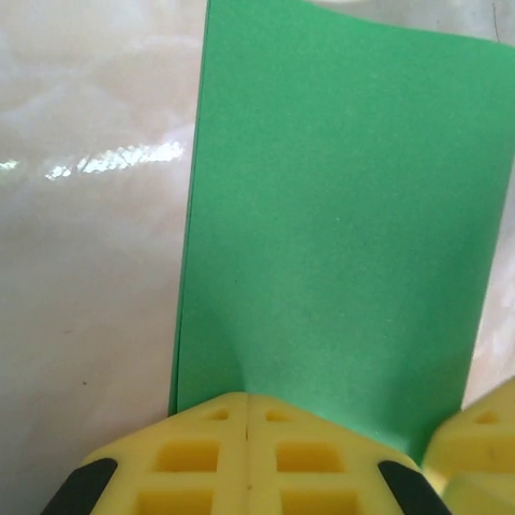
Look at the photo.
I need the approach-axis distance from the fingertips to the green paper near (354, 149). Close to 29 millimeters.
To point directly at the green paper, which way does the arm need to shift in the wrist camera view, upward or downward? Go up to aim at the green paper.
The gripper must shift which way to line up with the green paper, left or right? Right, as far as I can tell.
